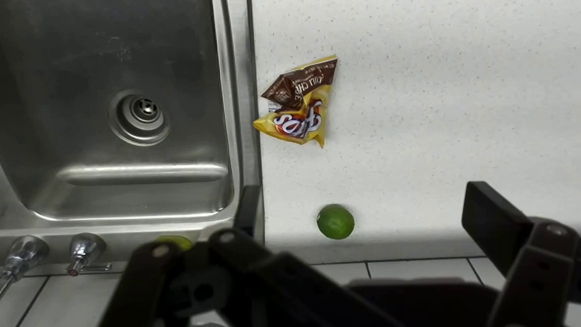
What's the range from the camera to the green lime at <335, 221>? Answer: about 0.645m
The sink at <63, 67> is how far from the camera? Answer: about 0.638m
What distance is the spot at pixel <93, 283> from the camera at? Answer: about 0.704m
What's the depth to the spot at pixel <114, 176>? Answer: about 0.735m
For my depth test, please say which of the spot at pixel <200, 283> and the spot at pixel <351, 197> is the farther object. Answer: the spot at pixel <351, 197>
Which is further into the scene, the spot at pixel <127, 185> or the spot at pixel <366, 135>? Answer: the spot at pixel <127, 185>
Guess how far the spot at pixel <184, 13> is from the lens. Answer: about 0.598m
